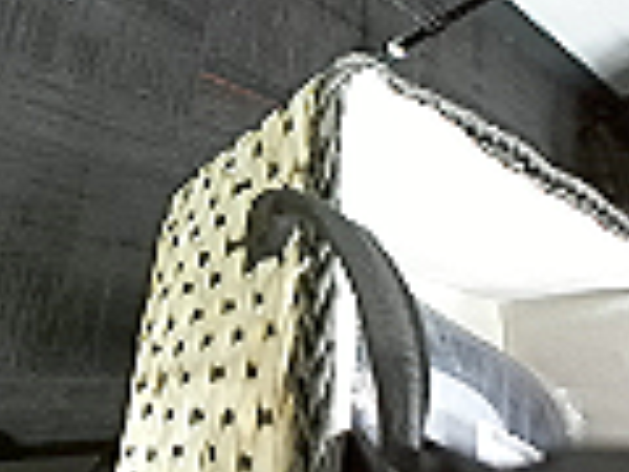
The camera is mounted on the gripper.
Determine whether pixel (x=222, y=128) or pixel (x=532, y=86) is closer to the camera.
pixel (x=222, y=128)
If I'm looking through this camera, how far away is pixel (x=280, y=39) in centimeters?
103.7
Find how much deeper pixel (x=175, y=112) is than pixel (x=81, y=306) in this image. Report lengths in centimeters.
15.0
